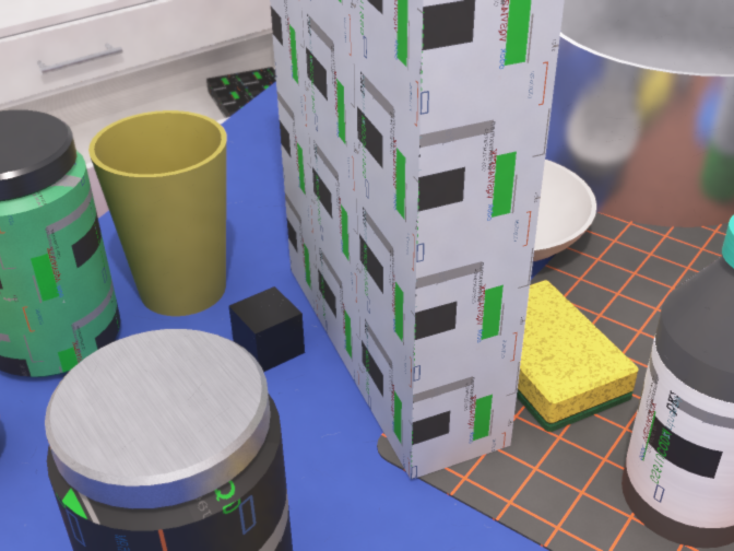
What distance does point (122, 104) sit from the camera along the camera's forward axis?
1.667 meters

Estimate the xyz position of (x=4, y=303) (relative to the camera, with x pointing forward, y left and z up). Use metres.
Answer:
(0.489, 0.187, -0.014)

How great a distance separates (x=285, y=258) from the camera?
0.615m

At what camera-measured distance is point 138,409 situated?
314 millimetres

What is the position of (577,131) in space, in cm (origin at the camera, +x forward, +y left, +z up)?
(63.2, -14.5, 9.9)

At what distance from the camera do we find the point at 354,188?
434 mm

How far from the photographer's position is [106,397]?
0.319 meters

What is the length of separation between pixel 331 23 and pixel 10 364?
10.39 inches

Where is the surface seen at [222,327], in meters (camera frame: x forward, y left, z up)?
(0.561, 0.087, -0.031)

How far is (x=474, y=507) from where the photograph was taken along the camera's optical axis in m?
0.449

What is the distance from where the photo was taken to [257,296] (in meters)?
0.535

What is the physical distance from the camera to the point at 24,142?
18.64 inches

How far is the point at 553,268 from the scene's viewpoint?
601 mm

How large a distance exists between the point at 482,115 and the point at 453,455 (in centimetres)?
19.0

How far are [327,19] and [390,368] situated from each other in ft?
0.544

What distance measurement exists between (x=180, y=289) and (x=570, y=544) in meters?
0.267

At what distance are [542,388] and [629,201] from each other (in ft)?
0.689
